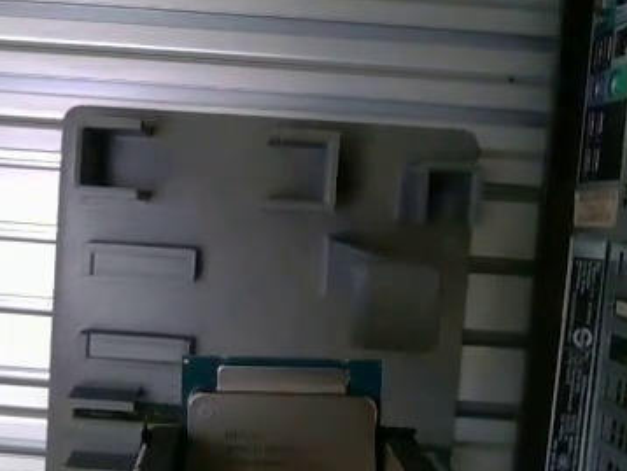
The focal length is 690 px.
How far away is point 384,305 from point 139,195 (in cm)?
15.2

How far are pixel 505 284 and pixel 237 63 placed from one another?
0.607ft

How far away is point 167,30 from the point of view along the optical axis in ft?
1.179

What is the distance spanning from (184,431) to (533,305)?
0.271m

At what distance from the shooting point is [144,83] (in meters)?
0.360

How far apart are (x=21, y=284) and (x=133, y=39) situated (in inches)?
5.69

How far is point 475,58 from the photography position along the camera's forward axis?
1.236ft

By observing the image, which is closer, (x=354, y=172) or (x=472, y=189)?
(x=472, y=189)

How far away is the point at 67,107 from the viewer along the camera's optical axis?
35.6cm

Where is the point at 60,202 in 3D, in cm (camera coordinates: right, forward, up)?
(-13.3, 35.1, 1.8)

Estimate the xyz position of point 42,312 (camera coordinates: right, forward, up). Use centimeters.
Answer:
(-14.6, 36.0, -4.2)

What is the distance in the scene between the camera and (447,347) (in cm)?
37.9

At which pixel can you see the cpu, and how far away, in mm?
(279,468), 156 mm

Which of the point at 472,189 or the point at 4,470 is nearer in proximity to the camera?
the point at 472,189

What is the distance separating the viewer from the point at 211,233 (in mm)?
360

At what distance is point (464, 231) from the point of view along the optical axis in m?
0.376

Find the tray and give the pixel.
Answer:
(242, 189)

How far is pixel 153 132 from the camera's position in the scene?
1.164ft

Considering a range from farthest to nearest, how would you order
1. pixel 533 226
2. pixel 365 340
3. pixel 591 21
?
pixel 533 226 > pixel 591 21 > pixel 365 340
